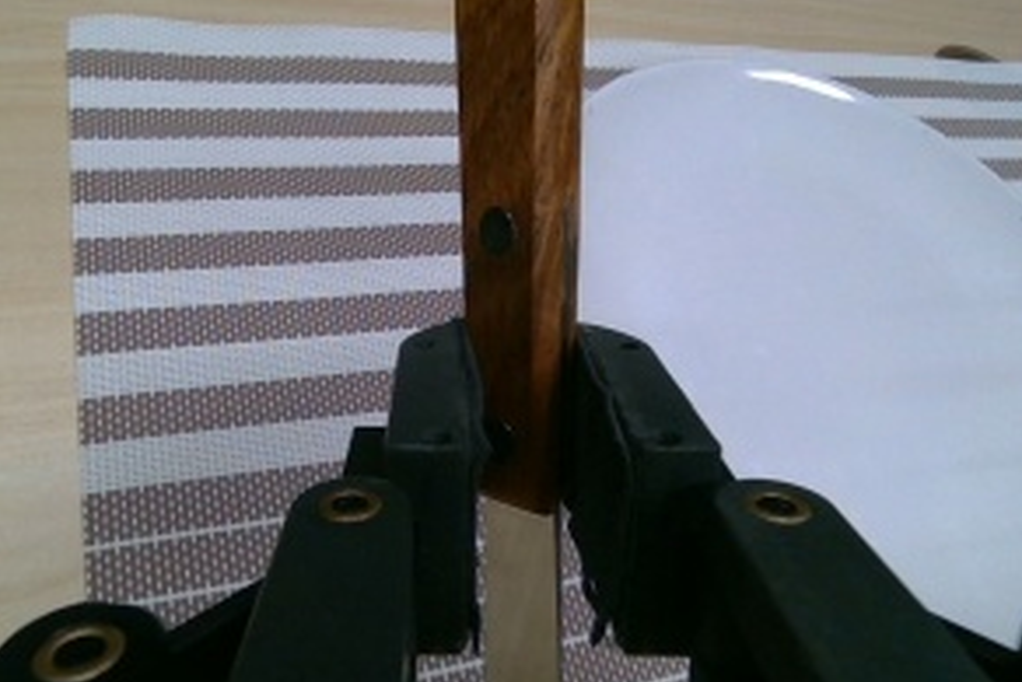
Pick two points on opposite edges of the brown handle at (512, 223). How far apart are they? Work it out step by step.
True size ≈ 1.4 cm
Endpoints: (463, 223), (575, 223)
Size in pixels = 575 - 463 = 112 px
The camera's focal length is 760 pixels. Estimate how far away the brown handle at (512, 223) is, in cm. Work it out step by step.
Depth = focal length * true size / size in pixels = 760 * 1.4 / 112 = 9.5 cm
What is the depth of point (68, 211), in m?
0.193
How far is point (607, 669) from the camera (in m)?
0.169
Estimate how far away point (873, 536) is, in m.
0.197
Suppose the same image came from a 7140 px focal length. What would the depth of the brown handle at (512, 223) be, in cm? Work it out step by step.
Depth = focal length * true size / size in pixels = 7140 * 1.4 / 112 = 89.2 cm
